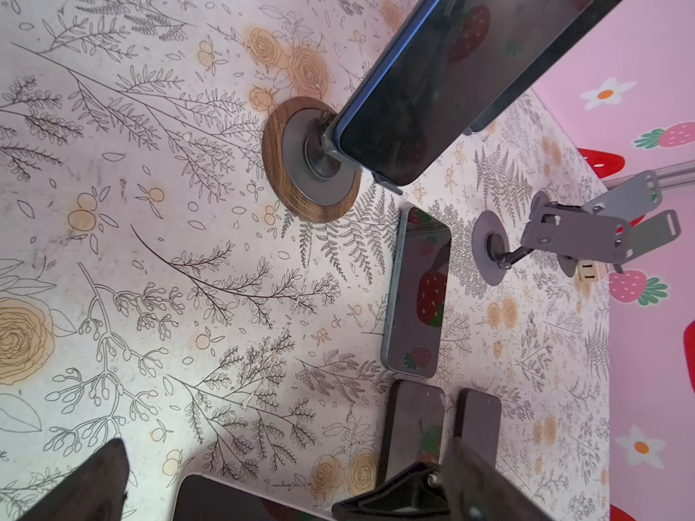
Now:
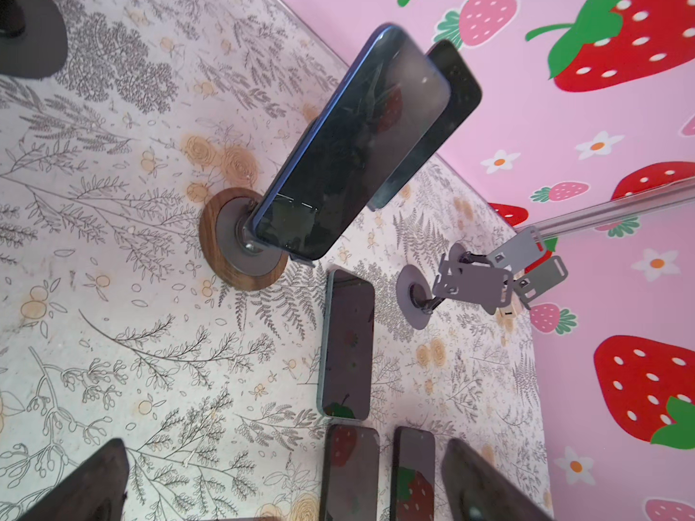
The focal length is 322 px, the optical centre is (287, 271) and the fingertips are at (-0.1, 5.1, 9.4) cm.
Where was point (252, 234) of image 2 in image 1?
[336, 146]
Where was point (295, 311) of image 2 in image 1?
[363, 252]
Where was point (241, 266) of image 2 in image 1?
[309, 192]
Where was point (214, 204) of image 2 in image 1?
[280, 114]
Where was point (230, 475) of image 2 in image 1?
[289, 422]
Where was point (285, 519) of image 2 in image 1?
[343, 473]
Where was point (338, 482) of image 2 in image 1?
[400, 440]
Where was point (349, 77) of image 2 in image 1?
out of view
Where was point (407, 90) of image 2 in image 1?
out of view
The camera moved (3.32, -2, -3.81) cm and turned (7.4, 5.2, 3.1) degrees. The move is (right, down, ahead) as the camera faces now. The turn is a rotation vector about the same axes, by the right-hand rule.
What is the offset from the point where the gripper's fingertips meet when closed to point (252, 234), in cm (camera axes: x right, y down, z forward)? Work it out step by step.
Match in image 1: (336, 146)
Lens distortion: small
With the camera's turn undone = (336, 146) rotated by (-7.4, -5.2, -3.1) degrees = (300, 191)
Shift in x = 300 - 252 = 48 px
Pixels from centre = 300 - 287 = 13 px
Depth = (focal length * move right - pixels from centre * move ahead) / shift = (322 * 3.32 - 13 * (-3.81)) / 48 = (1069.04 - (-49.53)) / 48 = 1118.57 / 48 = 23.3 cm
Right of the camera: about -2.5 cm
Down from the camera: about -2.5 cm
Offset = (right, down, depth) - fingertips = (-2.5, -2.5, 23.3) - (-0.1, 5.1, 9.4) = (-2.4, -7.6, 13.9) cm
Between the fingers? no
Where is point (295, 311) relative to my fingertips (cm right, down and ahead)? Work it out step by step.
Match in image 1: (363, 252)
Lens distortion: small
With the camera's turn undone = (363, 252) rotated by (-7.4, -5.2, -3.1) degrees = (333, 290)
Shift in x = 333 - 295 = 38 px
Pixels from centre = 333 - 287 = 46 px
Depth = (focal length * move right - pixels from centre * move ahead) / shift = (322 * 3.32 - 46 * (-3.81)) / 38 = (1069.04 - (-175.26)) / 38 = 1244.3 / 38 = 32.7 cm
Right of the camera: about 0.8 cm
Down from the camera: about 3.8 cm
Offset = (right, down, depth) - fingertips = (0.8, 3.8, 32.7) - (-0.1, 5.1, 9.4) = (0.9, -1.3, 23.3) cm
Between the fingers? no
